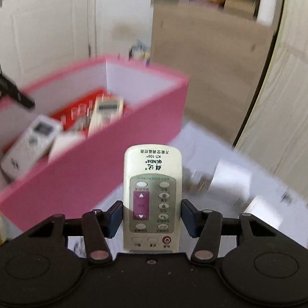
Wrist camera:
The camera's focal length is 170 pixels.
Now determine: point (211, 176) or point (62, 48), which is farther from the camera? Point (62, 48)
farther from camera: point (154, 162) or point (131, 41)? Point (131, 41)
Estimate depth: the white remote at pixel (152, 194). 11.7 cm
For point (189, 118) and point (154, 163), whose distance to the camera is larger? Point (189, 118)
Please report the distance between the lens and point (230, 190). 22.2 cm
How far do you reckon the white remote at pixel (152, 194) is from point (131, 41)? 133.2 cm
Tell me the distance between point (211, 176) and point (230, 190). 4.5 cm
